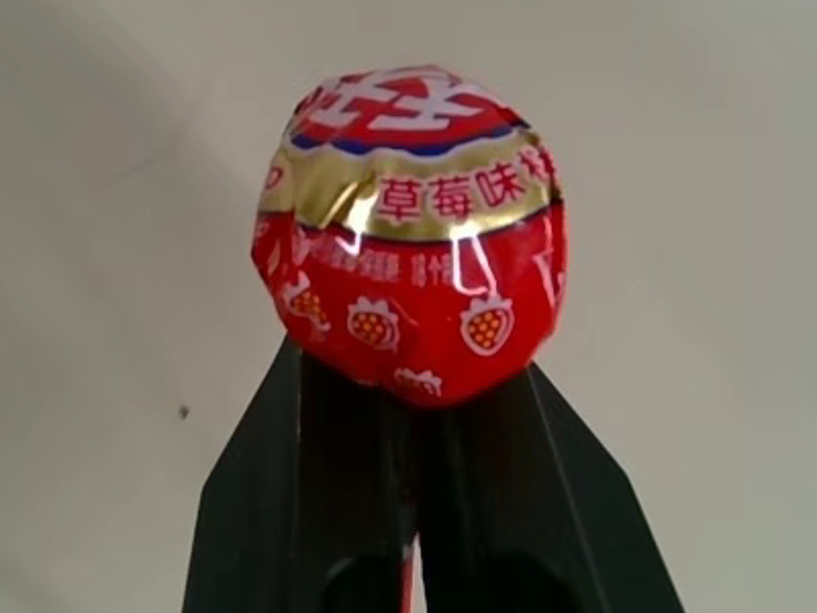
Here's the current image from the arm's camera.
In the real world, how wide is the red lollipop at (409, 233)? Answer: 2.9 centimeters.
Tell me how far into the scene the red lollipop at (409, 233) sits, measured from the camera. Answer: 6.5 centimeters.
